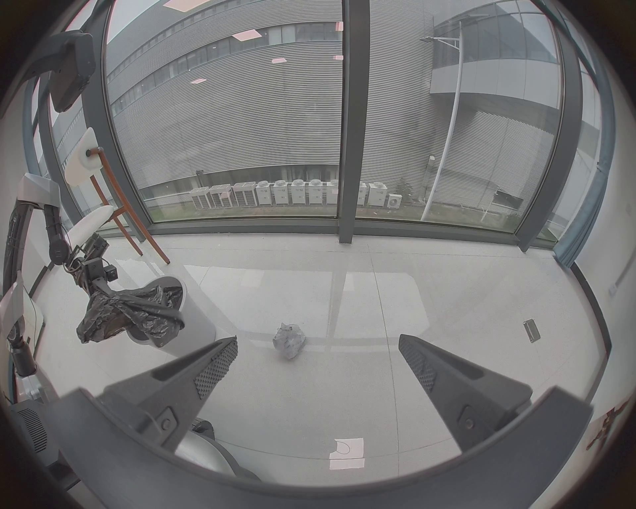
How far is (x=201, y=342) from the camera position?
0.449 meters

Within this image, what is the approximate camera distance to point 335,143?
68.6 cm

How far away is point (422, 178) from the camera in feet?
2.488

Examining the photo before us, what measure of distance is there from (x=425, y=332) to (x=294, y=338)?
1.529 ft

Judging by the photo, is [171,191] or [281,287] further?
[171,191]

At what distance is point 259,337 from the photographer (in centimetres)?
53.7

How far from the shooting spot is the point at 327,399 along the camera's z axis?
1.318 feet

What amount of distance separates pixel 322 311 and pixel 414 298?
0.378 metres

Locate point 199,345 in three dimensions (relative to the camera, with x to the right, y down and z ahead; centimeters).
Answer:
(-36.7, 28.1, 44.3)

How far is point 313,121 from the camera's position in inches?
24.40

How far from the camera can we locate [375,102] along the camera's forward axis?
0.537m

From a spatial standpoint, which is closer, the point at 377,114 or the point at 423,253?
the point at 377,114

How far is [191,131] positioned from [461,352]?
151.2 centimetres

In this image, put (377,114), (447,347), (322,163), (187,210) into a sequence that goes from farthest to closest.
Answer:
(187,210)
(322,163)
(377,114)
(447,347)

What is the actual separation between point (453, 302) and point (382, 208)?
59.6 cm

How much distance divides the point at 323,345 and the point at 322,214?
0.696 meters

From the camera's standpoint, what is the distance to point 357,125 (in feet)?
1.604

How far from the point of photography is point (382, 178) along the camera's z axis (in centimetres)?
78.7

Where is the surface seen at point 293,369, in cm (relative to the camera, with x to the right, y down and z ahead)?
(-6.7, 34.6, 46.6)

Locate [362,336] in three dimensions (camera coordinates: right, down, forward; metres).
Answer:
(0.158, 0.270, 0.535)

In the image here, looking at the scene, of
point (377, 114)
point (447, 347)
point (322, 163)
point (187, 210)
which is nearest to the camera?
point (447, 347)

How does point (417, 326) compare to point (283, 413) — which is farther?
point (417, 326)

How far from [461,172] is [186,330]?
1358mm
